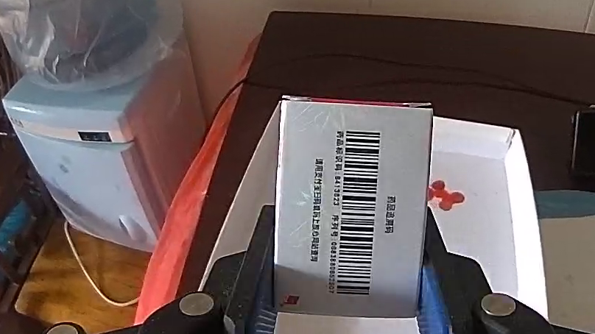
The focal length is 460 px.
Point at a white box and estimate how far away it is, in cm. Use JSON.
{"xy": [350, 182], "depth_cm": 9.2}
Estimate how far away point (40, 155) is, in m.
0.626
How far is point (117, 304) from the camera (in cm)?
67.5
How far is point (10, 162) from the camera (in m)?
0.667
